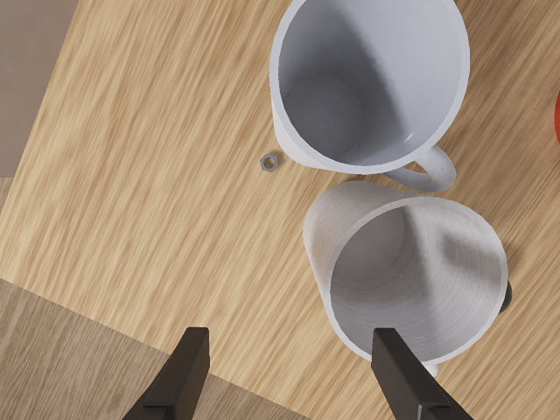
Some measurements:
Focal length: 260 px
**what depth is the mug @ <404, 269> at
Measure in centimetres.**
19.5 cm.

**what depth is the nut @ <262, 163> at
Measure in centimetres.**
19.7 cm.

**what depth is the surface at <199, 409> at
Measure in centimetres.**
115.8 cm.

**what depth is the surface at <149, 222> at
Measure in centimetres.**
21.1 cm.

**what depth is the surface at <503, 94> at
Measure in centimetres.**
19.7 cm.

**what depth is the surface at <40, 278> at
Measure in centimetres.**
21.9 cm.

